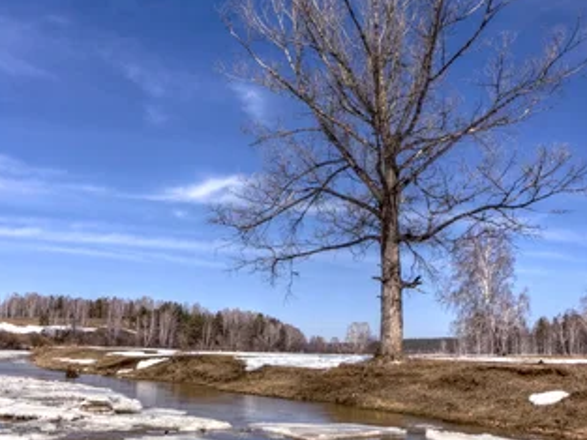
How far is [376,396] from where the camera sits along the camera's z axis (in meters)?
10.9

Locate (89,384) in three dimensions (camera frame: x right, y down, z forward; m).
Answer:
(-5.42, 4.32, 16.04)

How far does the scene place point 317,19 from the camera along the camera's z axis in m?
13.1

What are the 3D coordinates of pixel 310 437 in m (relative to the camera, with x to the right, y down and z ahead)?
(0.17, 2.24, 6.47)

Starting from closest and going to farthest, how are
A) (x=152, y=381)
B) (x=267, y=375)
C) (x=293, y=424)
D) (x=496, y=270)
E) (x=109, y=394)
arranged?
1. (x=293, y=424)
2. (x=109, y=394)
3. (x=267, y=375)
4. (x=152, y=381)
5. (x=496, y=270)

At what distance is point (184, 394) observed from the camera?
13346 mm

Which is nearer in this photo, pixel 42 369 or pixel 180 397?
pixel 180 397

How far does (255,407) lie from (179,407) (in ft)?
4.26

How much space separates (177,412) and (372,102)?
7763 millimetres

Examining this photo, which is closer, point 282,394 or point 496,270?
point 282,394

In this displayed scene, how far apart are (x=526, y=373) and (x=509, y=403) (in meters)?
1.44

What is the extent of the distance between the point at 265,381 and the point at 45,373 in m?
14.9

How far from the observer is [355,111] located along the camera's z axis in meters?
13.2

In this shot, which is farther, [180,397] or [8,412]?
[180,397]

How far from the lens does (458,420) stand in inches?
346

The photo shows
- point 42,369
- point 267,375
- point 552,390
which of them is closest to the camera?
point 552,390

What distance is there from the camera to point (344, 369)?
12.6 metres

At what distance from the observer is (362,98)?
13.1 metres

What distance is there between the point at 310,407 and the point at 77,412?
13.6ft

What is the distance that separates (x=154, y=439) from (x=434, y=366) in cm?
730

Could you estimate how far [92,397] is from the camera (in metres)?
10.8

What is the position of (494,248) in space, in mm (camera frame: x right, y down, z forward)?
(14040, 1845, 42879)

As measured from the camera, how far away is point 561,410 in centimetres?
823
